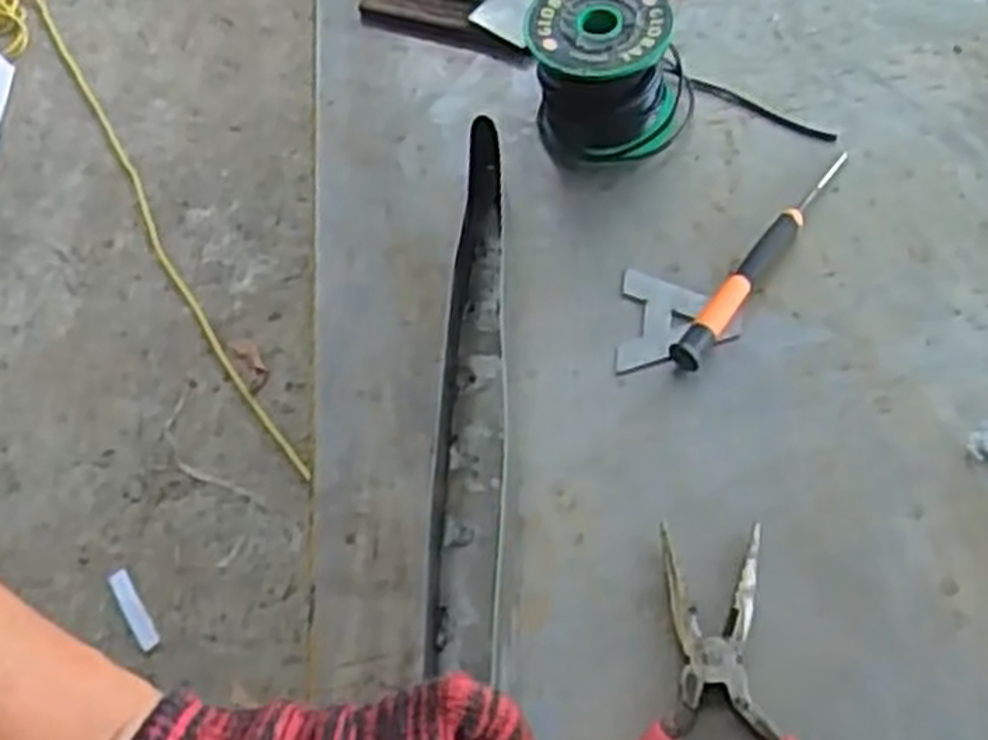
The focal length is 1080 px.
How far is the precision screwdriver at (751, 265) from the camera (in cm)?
49.4
